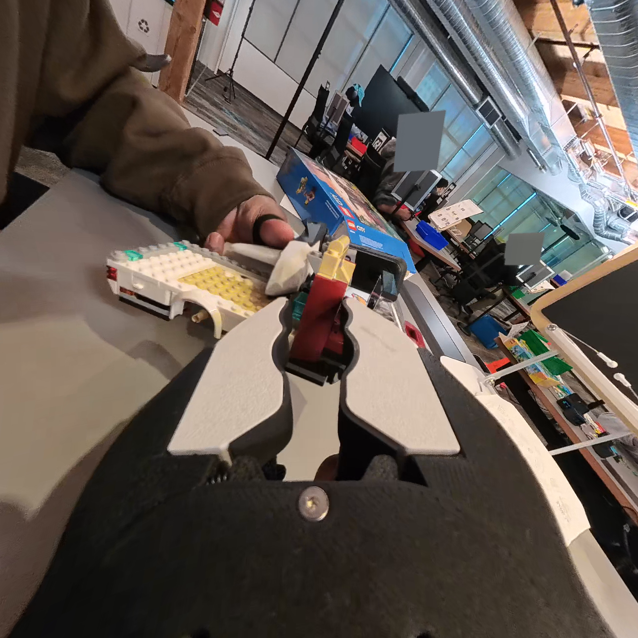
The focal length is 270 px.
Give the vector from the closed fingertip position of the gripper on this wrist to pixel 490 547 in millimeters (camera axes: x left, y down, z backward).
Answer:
(-30, 46, 100)

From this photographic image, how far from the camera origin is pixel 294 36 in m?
4.882

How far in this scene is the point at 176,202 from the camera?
284 mm

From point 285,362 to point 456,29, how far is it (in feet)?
19.702

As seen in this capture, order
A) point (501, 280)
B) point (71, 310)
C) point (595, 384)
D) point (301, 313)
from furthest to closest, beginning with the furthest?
point (501, 280) > point (595, 384) > point (71, 310) > point (301, 313)

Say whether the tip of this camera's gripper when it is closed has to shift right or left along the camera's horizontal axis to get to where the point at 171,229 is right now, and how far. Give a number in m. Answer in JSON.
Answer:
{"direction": "left", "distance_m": 0.170}

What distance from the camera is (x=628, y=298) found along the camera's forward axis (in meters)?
0.430

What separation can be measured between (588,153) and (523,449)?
7.327 m

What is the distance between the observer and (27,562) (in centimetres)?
11.7

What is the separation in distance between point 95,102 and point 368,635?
1.297 feet

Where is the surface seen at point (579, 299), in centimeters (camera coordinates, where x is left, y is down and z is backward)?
(-46.0, -3.4, -47.4)

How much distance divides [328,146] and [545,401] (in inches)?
157.87

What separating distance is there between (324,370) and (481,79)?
6862 mm

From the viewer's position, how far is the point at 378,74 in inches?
182.56

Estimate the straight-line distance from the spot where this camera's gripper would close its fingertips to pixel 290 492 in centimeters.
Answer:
10.2

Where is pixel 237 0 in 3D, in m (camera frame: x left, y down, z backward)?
(1.338, -5.230, -4.391)

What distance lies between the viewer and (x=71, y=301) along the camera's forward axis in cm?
19.7

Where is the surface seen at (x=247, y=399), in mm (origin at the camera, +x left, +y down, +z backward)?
(20, 23, -75)

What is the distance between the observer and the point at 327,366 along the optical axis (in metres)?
0.148

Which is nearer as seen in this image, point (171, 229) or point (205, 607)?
point (205, 607)

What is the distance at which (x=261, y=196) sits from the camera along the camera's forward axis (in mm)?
276

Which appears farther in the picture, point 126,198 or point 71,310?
point 126,198

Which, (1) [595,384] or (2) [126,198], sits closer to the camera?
(2) [126,198]

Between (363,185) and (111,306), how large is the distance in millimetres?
2653

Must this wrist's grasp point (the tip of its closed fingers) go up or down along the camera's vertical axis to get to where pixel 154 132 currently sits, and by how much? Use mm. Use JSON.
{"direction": "up", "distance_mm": 176}

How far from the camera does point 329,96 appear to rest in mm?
4009

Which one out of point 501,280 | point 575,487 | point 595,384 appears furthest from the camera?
point 501,280
